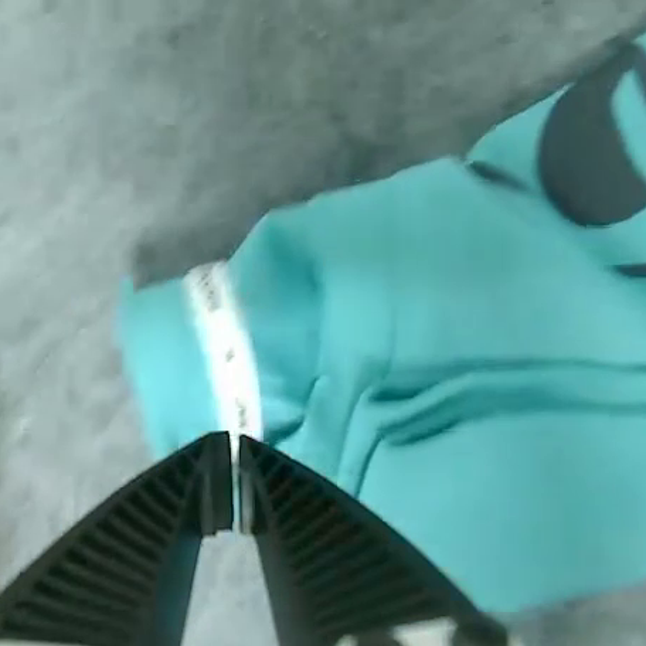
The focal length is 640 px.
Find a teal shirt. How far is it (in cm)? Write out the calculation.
Position in the image: (478, 357)
Endpoints: (466, 164), (557, 600)
Size in the image = √((557 − 466)² + (600 − 164)²) = 445 px
Physical size ≈ 12.8 cm
Depth = focal length × physical size / size in the image = 640 × 12.8 / 445 = 18.4 cm
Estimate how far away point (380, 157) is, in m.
0.16
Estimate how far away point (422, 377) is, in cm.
17.3
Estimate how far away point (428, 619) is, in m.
0.08
